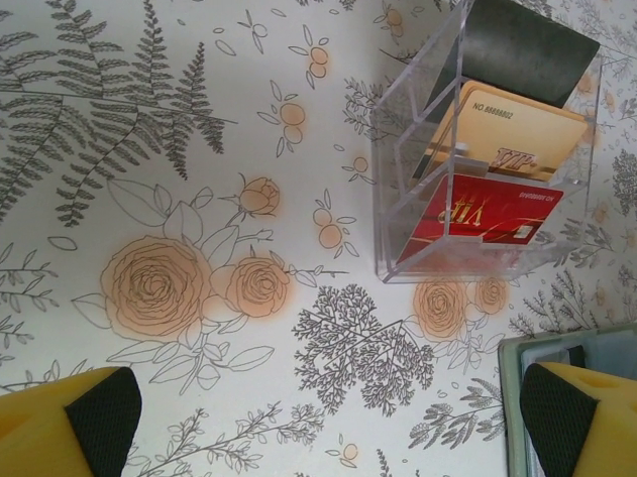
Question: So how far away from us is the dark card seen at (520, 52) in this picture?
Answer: roughly 7.0 in

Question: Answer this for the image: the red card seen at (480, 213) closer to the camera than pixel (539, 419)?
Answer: no

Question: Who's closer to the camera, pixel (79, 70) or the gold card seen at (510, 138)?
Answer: pixel (79, 70)

